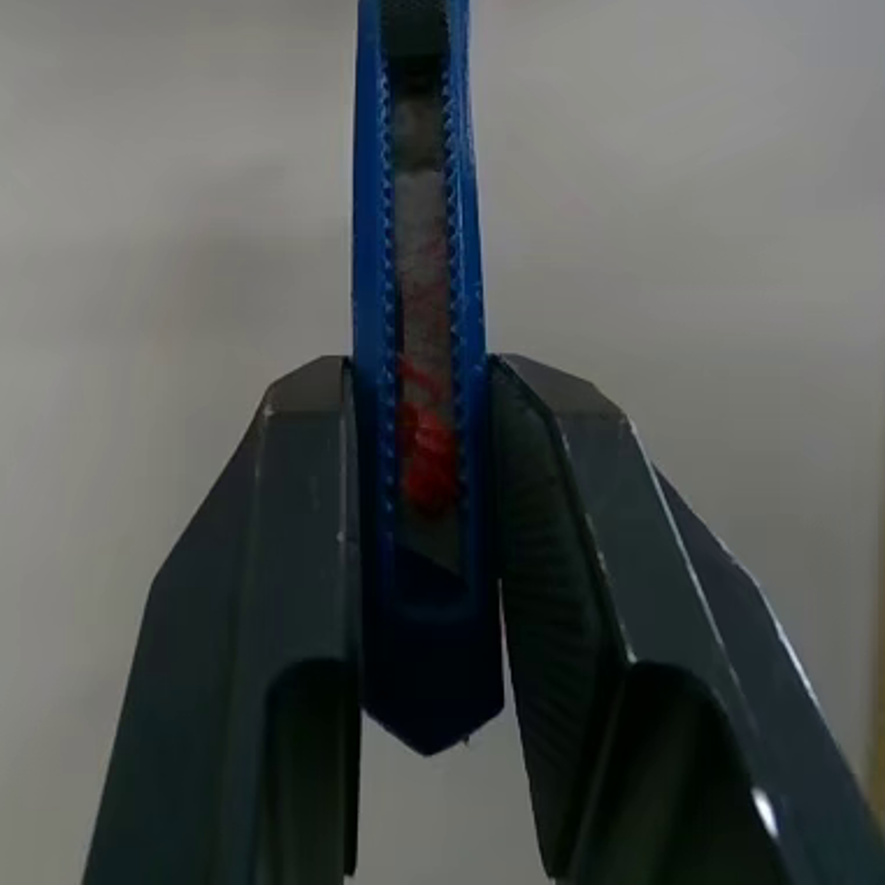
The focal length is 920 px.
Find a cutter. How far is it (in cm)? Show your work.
Position in the image: (421, 233)
Edge pixels: (351, 316), (483, 310)
Apparent size = sqrt((483 - 351)**2 + (316 - 310)**2) = 132 px
Real size ~ 1.3 cm
Depth = focal length * real size / apparent size = 920 * 1.3 / 132 = 9.1 cm
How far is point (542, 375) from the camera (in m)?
0.087
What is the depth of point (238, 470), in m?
0.072
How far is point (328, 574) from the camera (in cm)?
6.3
